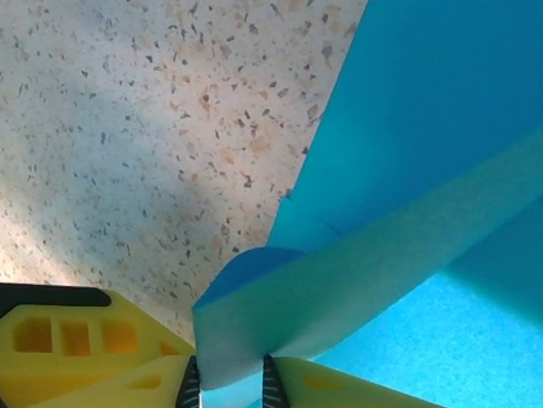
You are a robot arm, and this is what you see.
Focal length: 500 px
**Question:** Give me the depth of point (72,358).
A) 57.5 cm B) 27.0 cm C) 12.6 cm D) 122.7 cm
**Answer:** C)

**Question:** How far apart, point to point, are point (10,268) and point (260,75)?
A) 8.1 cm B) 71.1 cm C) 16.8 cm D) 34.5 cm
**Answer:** C)

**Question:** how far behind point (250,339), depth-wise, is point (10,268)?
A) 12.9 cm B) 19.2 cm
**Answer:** A)

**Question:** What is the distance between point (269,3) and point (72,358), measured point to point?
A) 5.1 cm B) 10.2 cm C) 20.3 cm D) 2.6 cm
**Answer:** B)

